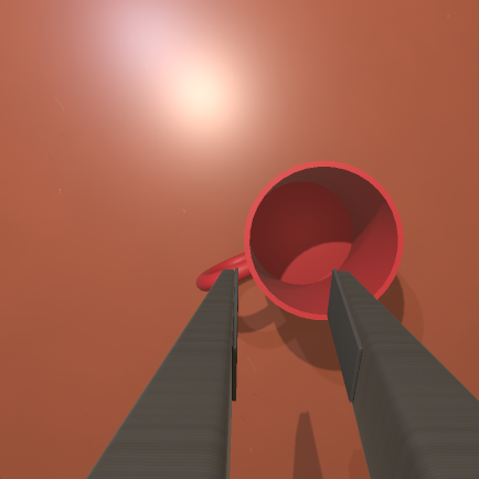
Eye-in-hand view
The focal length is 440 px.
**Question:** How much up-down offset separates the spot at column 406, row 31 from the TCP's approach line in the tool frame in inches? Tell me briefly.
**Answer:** 2.4 inches up in the wrist view.

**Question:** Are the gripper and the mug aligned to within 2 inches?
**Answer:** no

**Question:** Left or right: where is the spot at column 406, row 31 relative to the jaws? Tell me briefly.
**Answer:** Should be right.

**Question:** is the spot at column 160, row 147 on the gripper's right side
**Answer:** no

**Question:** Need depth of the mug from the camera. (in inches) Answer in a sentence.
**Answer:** Its depth is about 13.1 inches.

